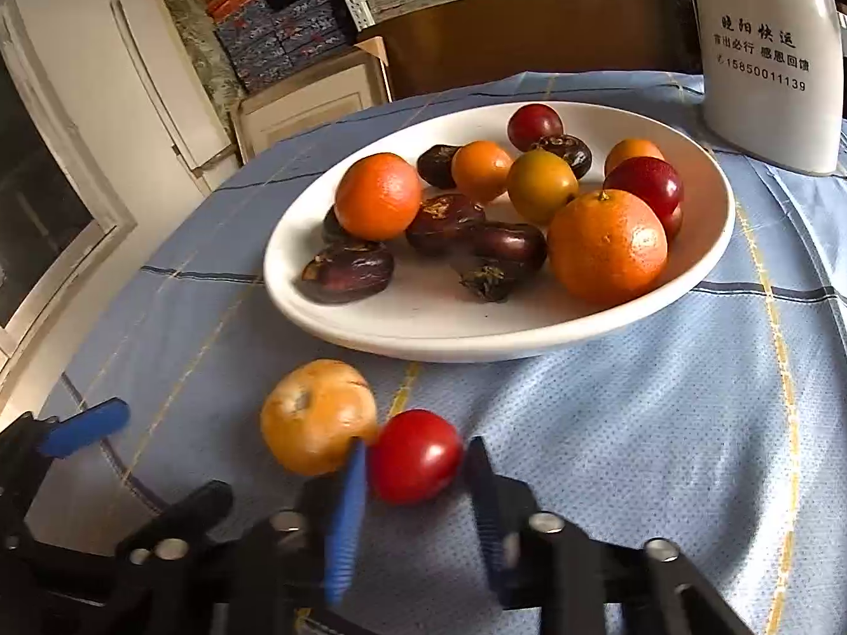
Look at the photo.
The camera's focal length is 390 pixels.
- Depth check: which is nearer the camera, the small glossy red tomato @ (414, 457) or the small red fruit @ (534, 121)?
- The small glossy red tomato
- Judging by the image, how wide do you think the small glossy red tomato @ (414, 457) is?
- 0.026 metres
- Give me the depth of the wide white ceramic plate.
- 0.170 metres
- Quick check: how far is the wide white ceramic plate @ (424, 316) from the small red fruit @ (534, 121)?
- 0.164 metres
